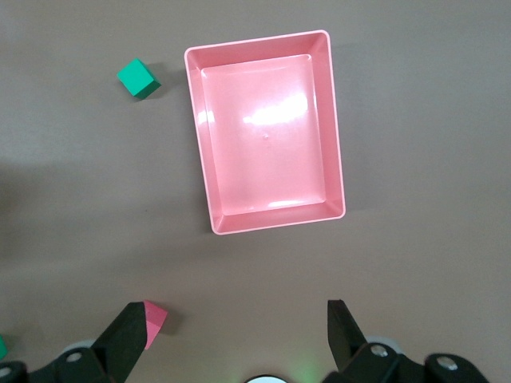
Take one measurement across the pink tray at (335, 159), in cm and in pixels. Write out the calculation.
Actual size ≈ 32.4 cm
Edge pixels: (255, 39), (281, 226)
Apparent size = sqrt((281 - 255)^2 + (226 - 39)^2) = 189 px
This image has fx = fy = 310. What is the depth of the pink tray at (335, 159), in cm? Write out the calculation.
Distance from the camera = focal length * actual size / apparent size = 310 * 32.4 / 189 = 53.1 cm
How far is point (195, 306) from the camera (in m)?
0.680
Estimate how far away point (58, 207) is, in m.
0.637
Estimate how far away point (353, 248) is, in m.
0.664
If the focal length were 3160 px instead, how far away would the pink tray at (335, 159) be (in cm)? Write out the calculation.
Distance from the camera = focal length * actual size / apparent size = 3160 * 32.4 / 189 = 541.7 cm
